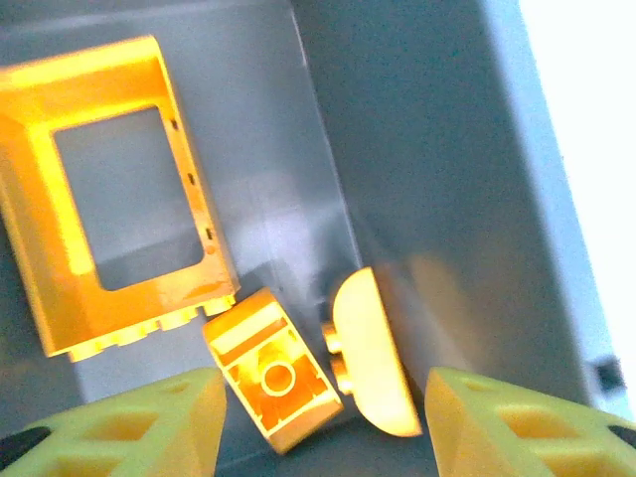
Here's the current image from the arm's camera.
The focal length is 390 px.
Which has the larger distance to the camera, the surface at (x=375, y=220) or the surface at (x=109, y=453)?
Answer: the surface at (x=375, y=220)
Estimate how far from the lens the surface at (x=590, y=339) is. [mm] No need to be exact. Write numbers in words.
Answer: seventy-four millimetres
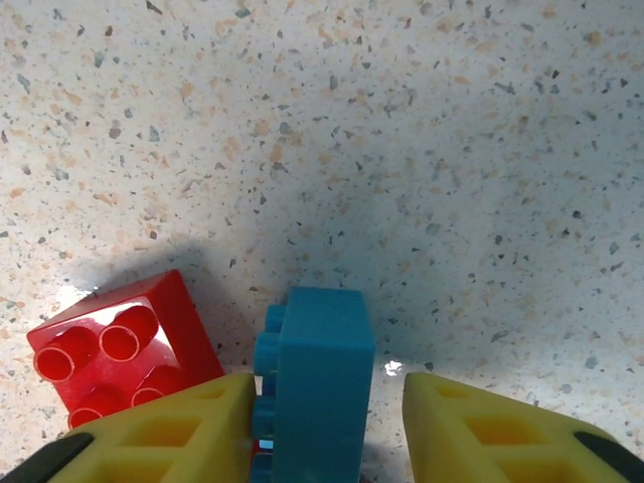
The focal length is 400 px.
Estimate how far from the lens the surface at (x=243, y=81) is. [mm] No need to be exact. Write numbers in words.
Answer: ninety-five millimetres
